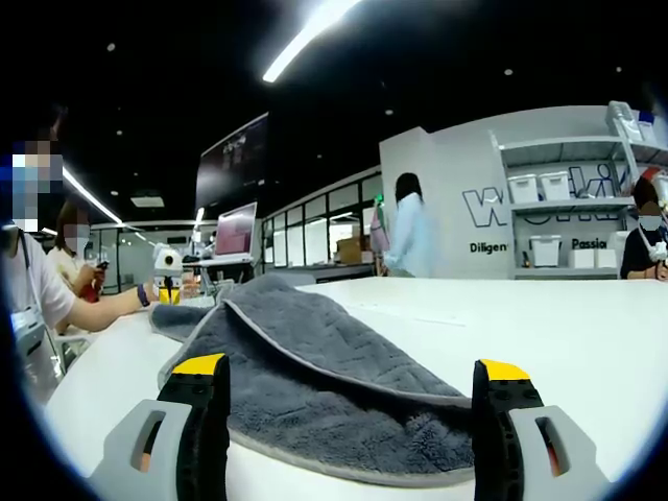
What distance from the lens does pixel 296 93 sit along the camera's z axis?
202.3 centimetres

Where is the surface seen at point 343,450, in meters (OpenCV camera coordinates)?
(-0.002, 0.109, 0.094)

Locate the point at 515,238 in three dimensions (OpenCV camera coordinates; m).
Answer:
(1.786, -0.247, 1.864)

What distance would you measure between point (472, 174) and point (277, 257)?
16.913 ft

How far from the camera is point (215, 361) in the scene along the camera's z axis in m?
0.087

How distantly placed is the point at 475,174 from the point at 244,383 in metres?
2.844

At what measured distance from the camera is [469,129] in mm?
2143

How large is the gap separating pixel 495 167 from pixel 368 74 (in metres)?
1.772

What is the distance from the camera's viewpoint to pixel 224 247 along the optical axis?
0.978 metres

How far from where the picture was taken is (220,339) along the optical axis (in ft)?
0.689

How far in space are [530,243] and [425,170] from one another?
1.587 metres

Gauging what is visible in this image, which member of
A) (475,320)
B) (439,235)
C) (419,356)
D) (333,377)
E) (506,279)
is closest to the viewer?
(333,377)

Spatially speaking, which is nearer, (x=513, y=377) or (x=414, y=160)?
(x=513, y=377)

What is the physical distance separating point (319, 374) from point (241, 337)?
4.23 inches

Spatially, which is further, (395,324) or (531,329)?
(395,324)

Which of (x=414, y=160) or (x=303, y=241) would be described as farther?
(x=303, y=241)

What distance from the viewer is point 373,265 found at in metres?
3.157

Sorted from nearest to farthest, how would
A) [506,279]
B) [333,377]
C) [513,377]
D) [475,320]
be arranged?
1. [513,377]
2. [333,377]
3. [475,320]
4. [506,279]

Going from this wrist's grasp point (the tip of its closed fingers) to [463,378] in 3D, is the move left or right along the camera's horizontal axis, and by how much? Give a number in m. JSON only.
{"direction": "right", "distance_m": 0.097}

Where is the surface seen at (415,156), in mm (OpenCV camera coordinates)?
(913, -1409, 2623)

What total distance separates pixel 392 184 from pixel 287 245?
383.5 cm

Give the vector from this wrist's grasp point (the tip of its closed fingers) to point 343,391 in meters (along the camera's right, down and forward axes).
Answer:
(-0.014, 0.045, 0.023)

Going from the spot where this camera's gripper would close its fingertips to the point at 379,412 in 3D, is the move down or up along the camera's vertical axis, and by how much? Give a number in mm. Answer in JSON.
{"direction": "down", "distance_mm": 47}

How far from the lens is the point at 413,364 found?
159 millimetres

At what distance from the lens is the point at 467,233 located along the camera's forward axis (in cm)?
235.9

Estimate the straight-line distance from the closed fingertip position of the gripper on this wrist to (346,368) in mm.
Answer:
61

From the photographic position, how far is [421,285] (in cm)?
82.0
